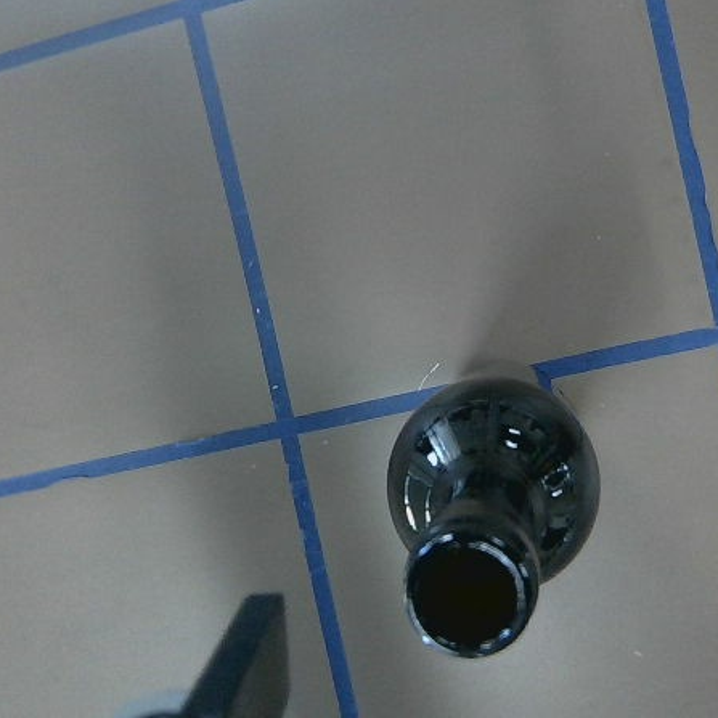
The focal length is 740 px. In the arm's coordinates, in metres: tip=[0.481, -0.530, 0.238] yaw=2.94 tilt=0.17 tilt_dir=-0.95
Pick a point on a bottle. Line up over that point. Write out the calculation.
Bottle: at (521, 477)
Spot straight below the gripper: (508, 606)
Offset right in the picture ~ 0.001 m
Offset up in the picture ~ 0.016 m
Picture right, in the arm's axes = (cos(yaw), sin(yaw)) = (cos(2.94), sin(2.94)) = (-0.980, 0.200)
Picture up, in the arm's axes = (-sin(yaw), cos(yaw)) = (-0.200, -0.980)
Move = offset right * picture right + offset up * picture up = 0.001 * (-0.980, 0.200) + 0.016 * (-0.200, -0.980) = (-0.004, -0.015) m
Target = tip + move = (0.481, -0.530) + (-0.004, -0.015) = (0.477, -0.545) m
Length of the move = sqrt((-0.004)**2 + (-0.015)**2) = 0.016 m
Lined up before moving (within 0.02 m)? 0.016 < 0.02, so yes
